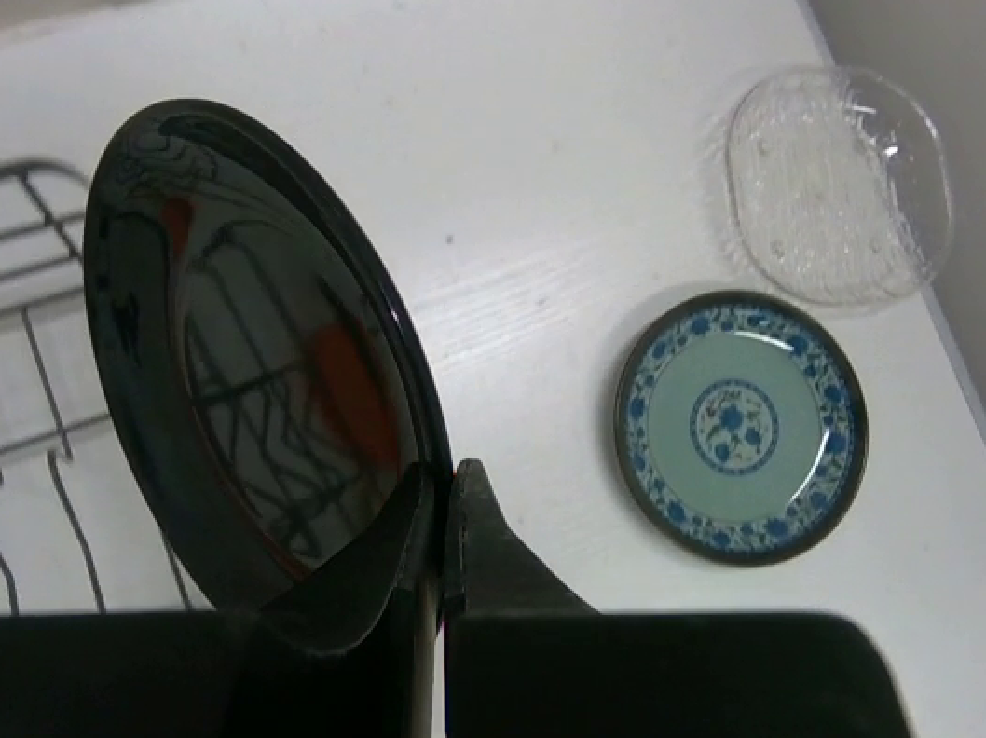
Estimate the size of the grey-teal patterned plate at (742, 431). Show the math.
Real span ≈ 15.1 cm
Opposite edges: (624, 369), (858, 485)
Apparent span = √((858 - 624)² + (485 - 369)²) = 261 px
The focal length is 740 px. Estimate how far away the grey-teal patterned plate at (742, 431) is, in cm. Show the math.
Depth = focal length × real span / apparent span = 740 × 15.1 / 261 = 42.8 cm
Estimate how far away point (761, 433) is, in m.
0.417
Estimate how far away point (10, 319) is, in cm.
35.4
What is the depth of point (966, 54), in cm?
42.7
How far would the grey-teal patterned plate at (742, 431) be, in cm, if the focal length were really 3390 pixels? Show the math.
Depth = focal length × real span / apparent span = 3390 × 15.1 / 261 = 196.1 cm
